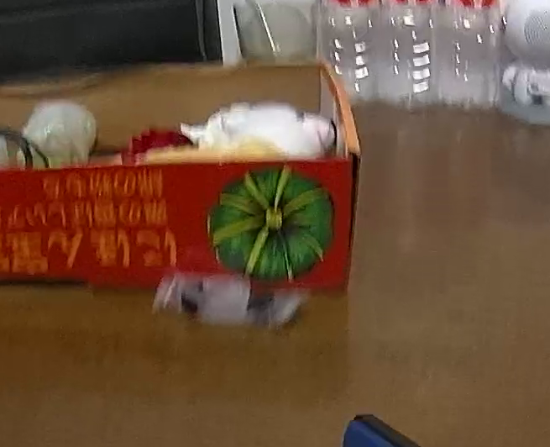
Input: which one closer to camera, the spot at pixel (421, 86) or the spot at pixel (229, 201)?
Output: the spot at pixel (229, 201)
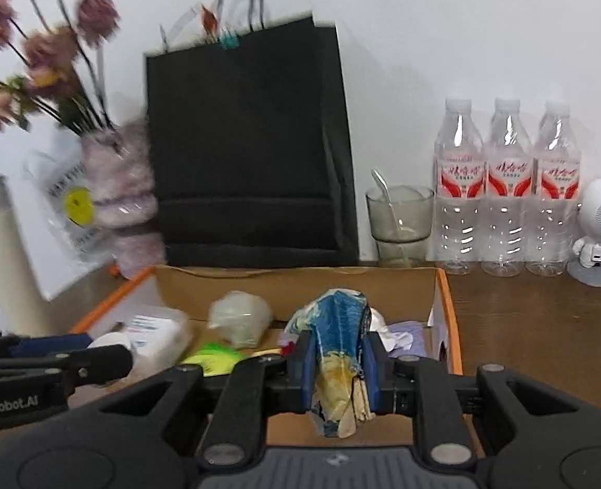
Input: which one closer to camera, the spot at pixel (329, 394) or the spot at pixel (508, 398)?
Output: the spot at pixel (508, 398)
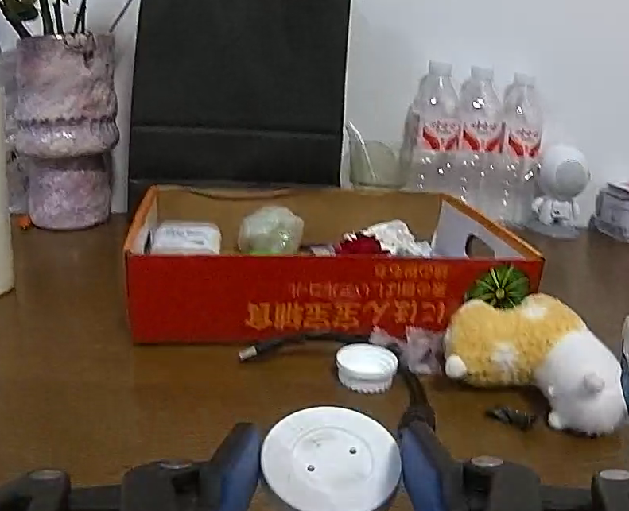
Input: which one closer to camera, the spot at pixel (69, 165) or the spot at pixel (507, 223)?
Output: the spot at pixel (69, 165)
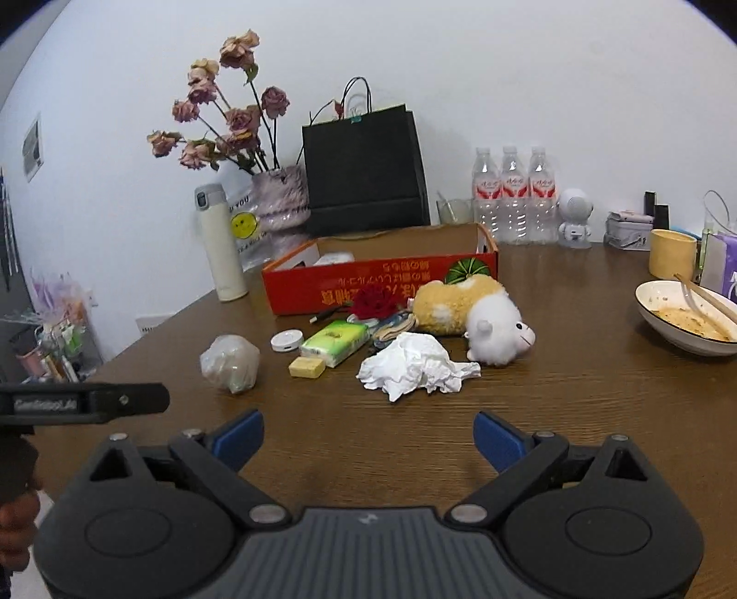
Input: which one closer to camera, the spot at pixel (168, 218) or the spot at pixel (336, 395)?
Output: the spot at pixel (336, 395)
